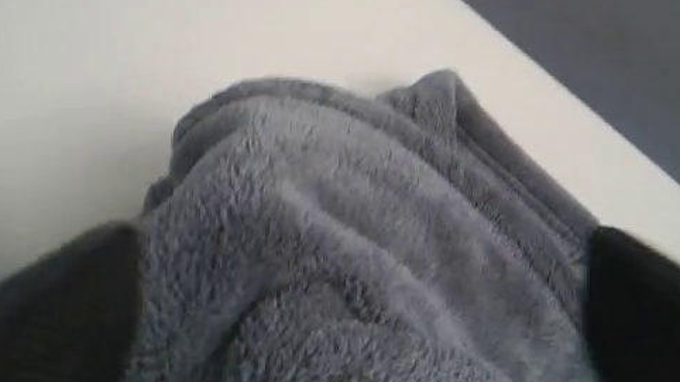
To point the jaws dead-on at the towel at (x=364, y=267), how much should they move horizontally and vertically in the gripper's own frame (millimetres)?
3 right, 36 down
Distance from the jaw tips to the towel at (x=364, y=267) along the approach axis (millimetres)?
69
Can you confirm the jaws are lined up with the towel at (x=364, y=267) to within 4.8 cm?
Yes
